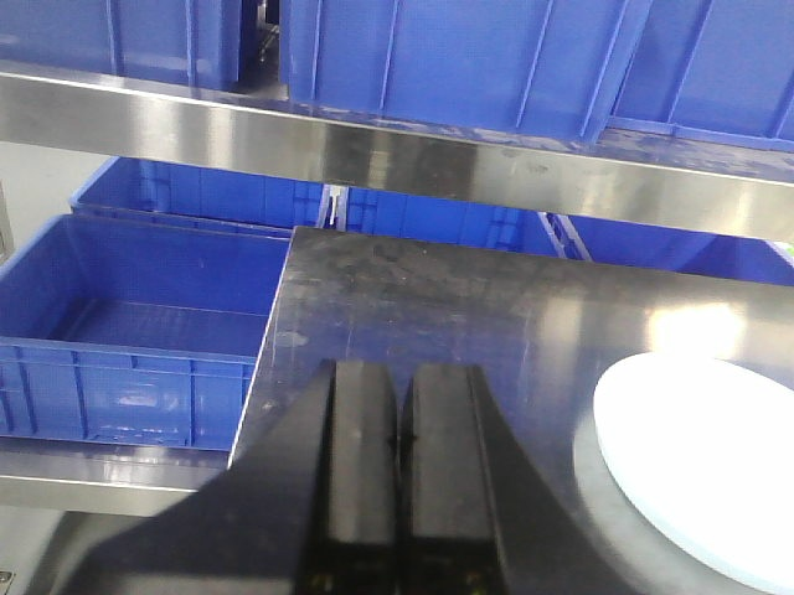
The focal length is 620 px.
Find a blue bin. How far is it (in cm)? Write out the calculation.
Location: (530, 67)
Opposite edges: (282, 70), (624, 70)
Apparent span = 624 − 282 = 342 px
Actual span ≈ 31.9 cm
Distance = focal length × actual span ÷ apparent span = 620 × 31.9 ÷ 342 = 57.8 cm
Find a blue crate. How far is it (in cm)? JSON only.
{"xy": [133, 321], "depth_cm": 105.4}
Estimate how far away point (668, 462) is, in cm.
38.2
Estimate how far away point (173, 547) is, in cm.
6.3
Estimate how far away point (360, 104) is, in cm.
58.8
